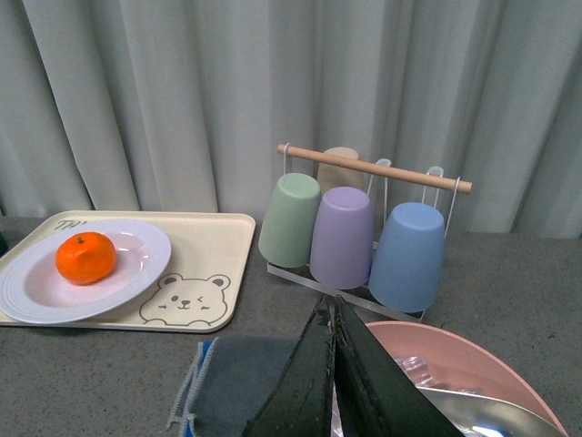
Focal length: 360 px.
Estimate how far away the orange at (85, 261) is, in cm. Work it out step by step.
Real size ≈ 7.3 cm
Edge pixels: (85, 232), (85, 284)
Size in pixels = 284 − 232 = 52 px
Distance = focal length × real size / size in pixels = 360 × 7.3 / 52 = 50.5 cm
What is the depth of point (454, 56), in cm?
50.1
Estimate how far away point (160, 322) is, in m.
0.460
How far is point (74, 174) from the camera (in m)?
0.629
